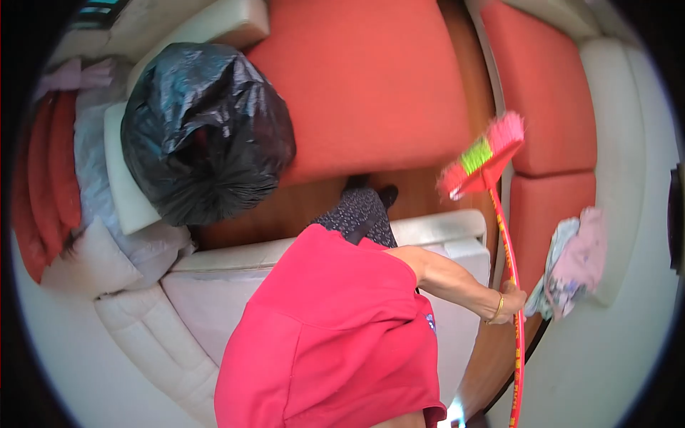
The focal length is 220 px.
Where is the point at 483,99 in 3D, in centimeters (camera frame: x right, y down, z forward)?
(69.1, -61.1, 85.8)

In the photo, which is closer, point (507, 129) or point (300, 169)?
point (507, 129)

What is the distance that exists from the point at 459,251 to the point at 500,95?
75.5 cm

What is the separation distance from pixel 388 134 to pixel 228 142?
1.614 feet

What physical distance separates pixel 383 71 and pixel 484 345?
6.324 ft

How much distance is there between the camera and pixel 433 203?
1.167 metres

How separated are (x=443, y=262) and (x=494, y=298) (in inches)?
4.91

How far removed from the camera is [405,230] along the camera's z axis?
3.157 feet

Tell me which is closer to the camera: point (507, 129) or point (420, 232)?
point (507, 129)

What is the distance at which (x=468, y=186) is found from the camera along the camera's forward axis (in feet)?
1.994

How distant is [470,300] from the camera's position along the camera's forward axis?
30.8cm

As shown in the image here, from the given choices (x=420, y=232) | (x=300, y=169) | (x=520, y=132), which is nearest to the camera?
(x=520, y=132)

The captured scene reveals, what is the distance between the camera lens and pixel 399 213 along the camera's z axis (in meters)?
1.263

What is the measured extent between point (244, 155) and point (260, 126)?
0.090 m

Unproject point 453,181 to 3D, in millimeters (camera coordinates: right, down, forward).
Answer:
(341, -122, 661)

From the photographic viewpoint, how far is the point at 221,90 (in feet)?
1.464

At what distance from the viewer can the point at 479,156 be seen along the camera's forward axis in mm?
566

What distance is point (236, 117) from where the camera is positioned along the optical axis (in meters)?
0.496

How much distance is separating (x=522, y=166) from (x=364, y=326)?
0.964 m

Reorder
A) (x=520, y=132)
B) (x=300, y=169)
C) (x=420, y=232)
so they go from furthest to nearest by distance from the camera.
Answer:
1. (x=420, y=232)
2. (x=300, y=169)
3. (x=520, y=132)

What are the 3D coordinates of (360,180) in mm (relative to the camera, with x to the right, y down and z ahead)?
(64, -207, 1199)

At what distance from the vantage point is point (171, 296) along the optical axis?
3.451ft
